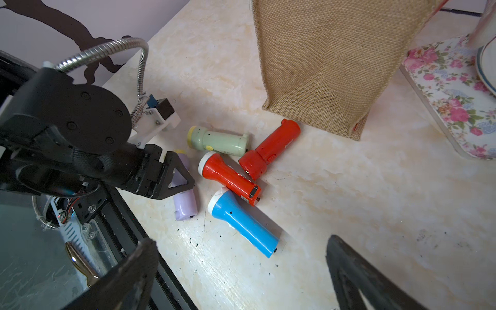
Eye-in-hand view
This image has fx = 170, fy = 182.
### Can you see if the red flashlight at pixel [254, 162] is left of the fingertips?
no

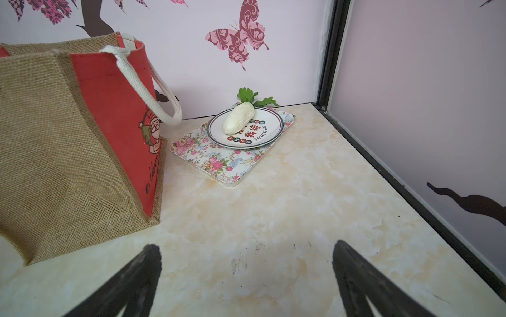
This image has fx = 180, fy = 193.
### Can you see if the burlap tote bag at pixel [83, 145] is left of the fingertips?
yes

